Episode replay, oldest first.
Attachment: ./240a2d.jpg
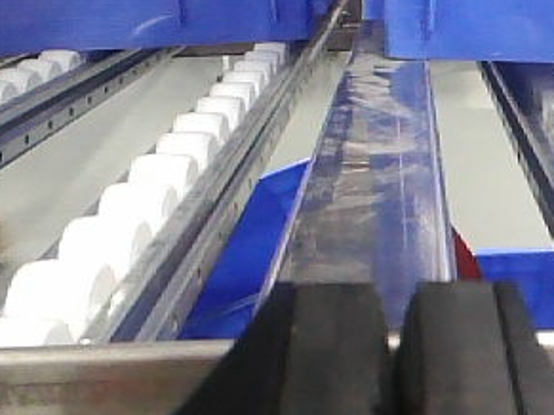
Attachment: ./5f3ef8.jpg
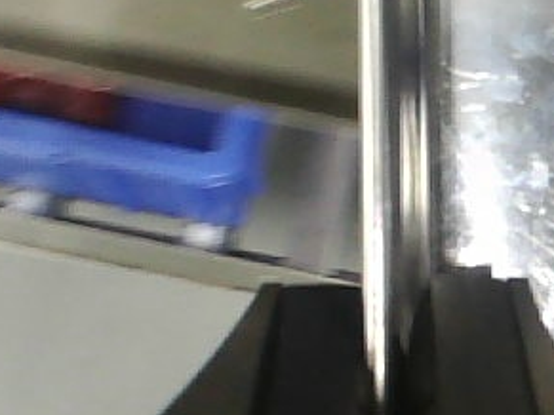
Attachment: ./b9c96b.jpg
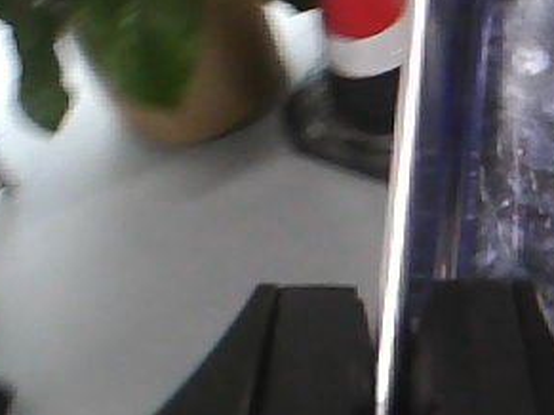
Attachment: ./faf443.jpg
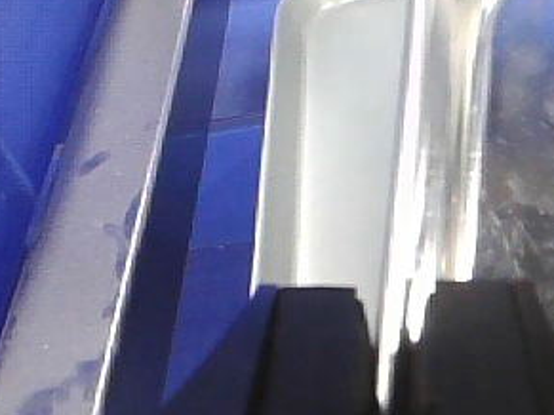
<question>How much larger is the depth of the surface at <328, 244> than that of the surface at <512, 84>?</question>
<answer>6.1 in</answer>
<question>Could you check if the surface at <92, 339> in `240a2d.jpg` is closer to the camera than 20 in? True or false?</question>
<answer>true</answer>
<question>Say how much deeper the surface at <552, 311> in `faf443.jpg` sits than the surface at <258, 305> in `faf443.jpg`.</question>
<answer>3.0 in</answer>
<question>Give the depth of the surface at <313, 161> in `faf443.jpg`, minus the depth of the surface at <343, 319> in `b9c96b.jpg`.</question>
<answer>8.7 in</answer>
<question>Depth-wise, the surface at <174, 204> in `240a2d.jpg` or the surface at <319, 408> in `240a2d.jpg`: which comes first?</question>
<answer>the surface at <319, 408> in `240a2d.jpg`</answer>
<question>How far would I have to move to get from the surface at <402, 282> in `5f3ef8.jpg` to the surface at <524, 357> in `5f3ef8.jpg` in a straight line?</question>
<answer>1.1 in</answer>
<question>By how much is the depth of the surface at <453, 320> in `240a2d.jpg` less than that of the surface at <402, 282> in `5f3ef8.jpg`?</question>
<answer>0.9 in</answer>
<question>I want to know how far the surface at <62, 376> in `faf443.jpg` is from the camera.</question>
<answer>11.4 in</answer>
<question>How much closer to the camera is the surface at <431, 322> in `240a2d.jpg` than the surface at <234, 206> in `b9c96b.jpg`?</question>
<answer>46.7 in</answer>
